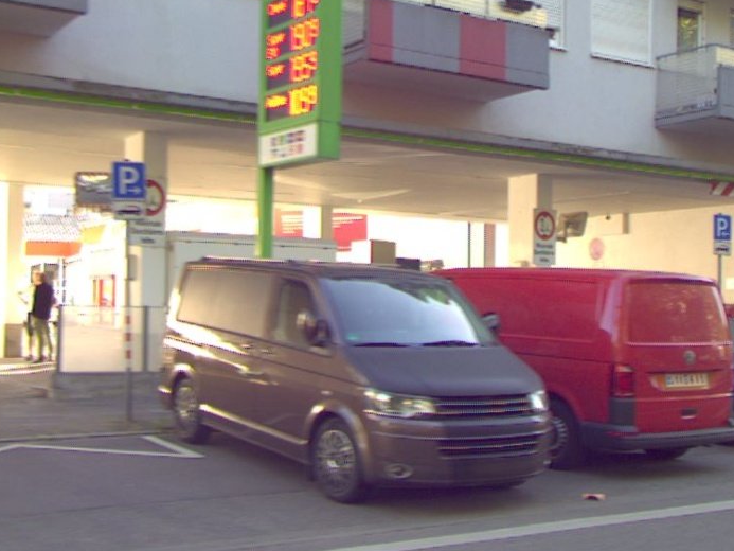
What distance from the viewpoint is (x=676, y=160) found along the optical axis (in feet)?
65.0

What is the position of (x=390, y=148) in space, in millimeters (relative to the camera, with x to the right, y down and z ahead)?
(373, -2066, 17902)

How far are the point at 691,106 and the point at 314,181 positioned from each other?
797cm

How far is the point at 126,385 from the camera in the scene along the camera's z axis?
14199mm

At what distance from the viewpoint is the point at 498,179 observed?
2221 cm

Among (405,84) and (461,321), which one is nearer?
(461,321)

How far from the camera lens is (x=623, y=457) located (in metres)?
10.5

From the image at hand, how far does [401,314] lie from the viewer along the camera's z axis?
10.3 metres

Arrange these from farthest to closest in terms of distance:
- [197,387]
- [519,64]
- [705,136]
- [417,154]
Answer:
1. [705,136]
2. [417,154]
3. [519,64]
4. [197,387]

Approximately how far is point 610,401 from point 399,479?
7.48 feet

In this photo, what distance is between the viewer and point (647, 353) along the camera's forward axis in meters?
10.0

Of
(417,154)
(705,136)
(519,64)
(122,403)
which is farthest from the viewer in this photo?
(705,136)

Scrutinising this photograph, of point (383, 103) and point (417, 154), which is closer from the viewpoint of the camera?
point (383, 103)

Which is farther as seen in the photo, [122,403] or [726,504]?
[122,403]

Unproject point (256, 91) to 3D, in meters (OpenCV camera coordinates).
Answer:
(-1.64, -2.61, 15.39)

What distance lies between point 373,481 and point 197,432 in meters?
2.70

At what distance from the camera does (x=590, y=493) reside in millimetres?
8617

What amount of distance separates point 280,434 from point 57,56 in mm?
6971

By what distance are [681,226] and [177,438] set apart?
18.4 m

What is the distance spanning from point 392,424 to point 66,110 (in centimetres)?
849

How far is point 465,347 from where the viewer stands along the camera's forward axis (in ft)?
28.3

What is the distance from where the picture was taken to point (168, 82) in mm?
14555

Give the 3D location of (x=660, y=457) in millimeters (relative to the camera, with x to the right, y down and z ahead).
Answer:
(2923, 1754, 10611)
